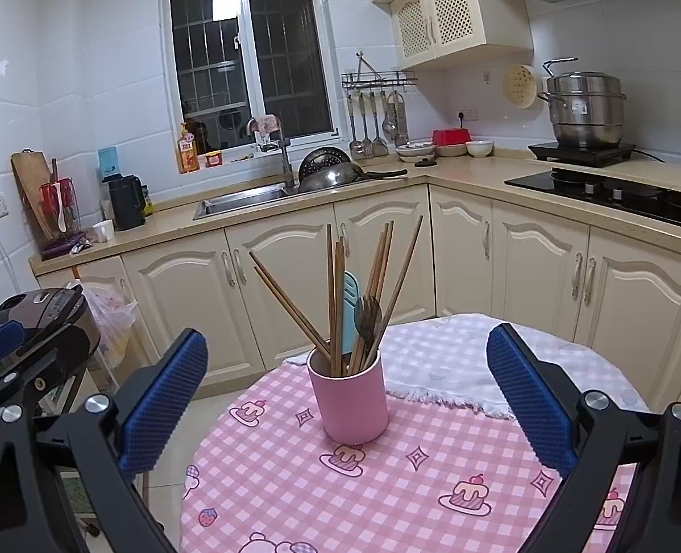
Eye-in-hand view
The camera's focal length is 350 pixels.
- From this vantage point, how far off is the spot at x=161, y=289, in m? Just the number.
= 1.246
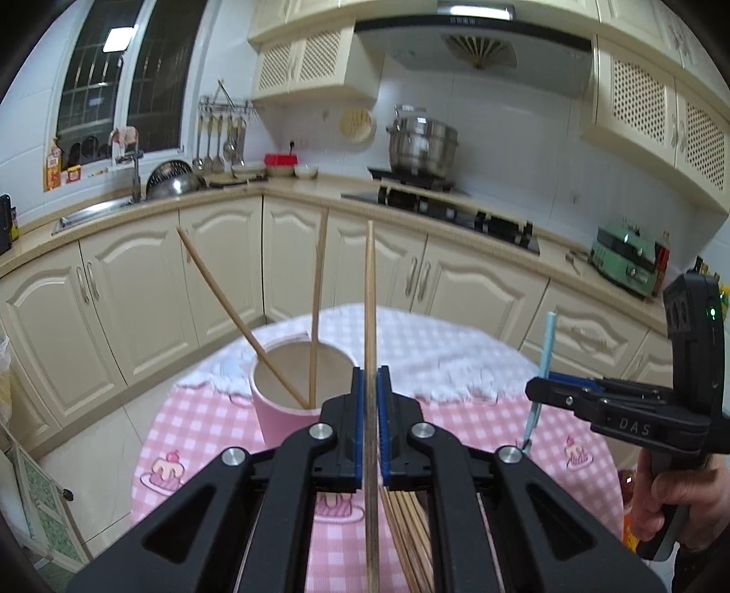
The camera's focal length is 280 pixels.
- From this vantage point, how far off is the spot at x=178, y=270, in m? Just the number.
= 0.952
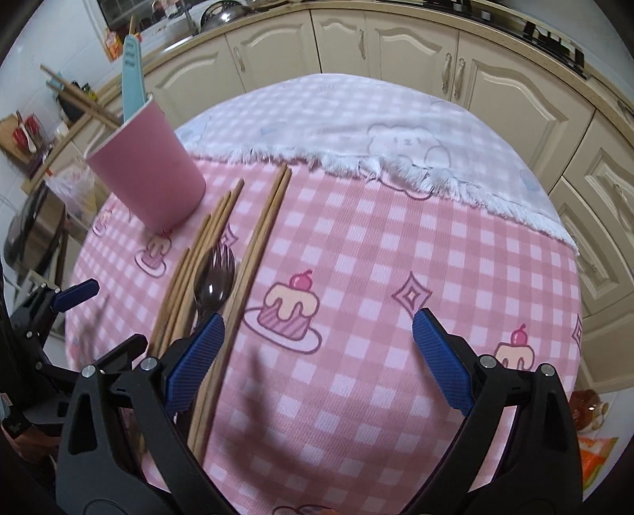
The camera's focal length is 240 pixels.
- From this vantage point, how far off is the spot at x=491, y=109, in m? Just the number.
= 0.472
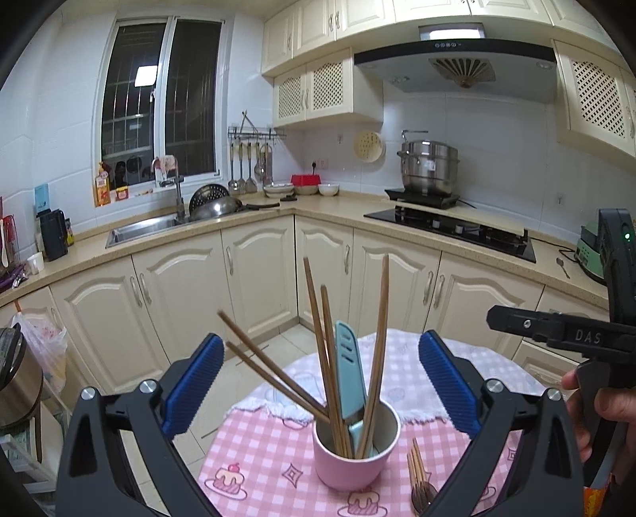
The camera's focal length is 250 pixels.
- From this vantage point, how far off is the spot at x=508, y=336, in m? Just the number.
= 0.665
